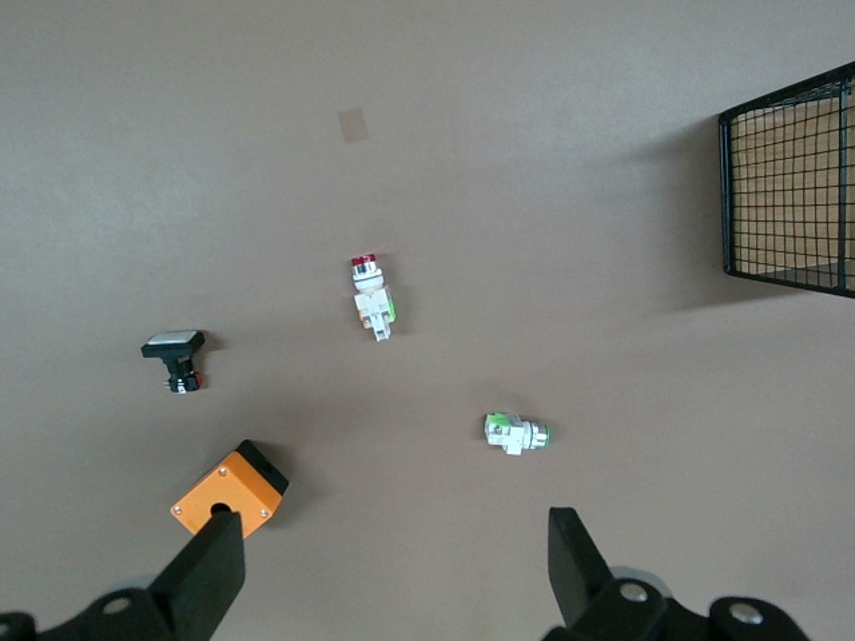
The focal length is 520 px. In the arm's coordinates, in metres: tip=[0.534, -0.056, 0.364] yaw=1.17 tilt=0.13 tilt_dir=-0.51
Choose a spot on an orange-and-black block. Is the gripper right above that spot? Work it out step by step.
Orange-and-black block: pixel (245, 484)
Where the gripper would land: (426, 308)
Gap right in the image ≈ -0.178 m
Gap up in the image ≈ -0.157 m
Image right, in the arm's axes = (cos(yaw), sin(yaw)) = (cos(1.17), sin(1.17)) = (0.390, 0.921)
Image up, in the arm's axes = (-sin(yaw), cos(yaw)) = (-0.921, 0.390)
Move = gap right · image right + gap up · image up = -0.178 · (0.390, 0.921) + (-0.157) · (-0.921, 0.390) = (0.075, -0.225) m
Target = tip + move = (0.534, -0.056) + (0.075, -0.225) = (0.609, -0.281) m
Distance to move = √(0.075² + (-0.225)²) = 0.237 m
Lined up (within 0.02 m)? 0.237 ≥ 0.02, so no
